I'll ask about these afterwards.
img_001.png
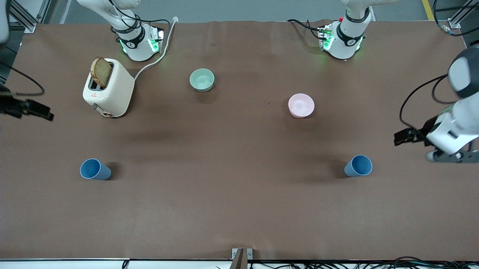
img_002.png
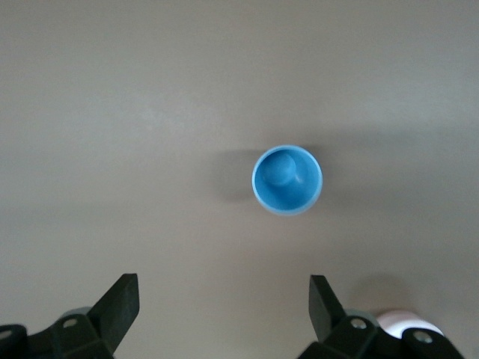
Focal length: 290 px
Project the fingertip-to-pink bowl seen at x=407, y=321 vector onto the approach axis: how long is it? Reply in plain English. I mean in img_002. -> Along the gripper's pointing direction, the pink bowl seen at x=407, y=321 lies ahead of the fingertips by 27 cm.
